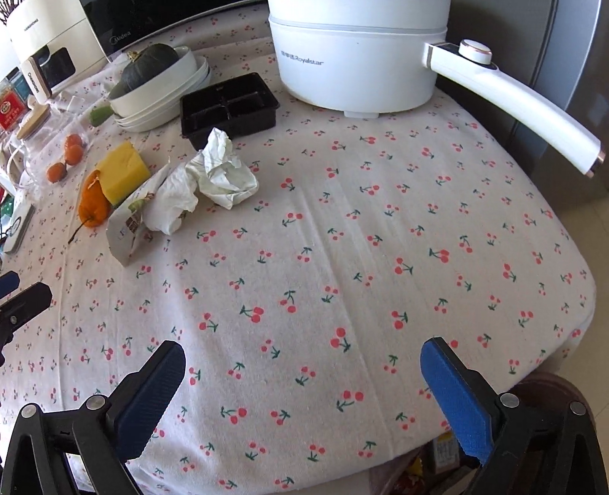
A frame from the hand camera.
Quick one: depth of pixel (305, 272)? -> 21 cm
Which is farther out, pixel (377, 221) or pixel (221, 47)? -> pixel (221, 47)
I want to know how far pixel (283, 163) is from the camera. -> 27 cm
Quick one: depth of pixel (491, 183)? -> 24 cm
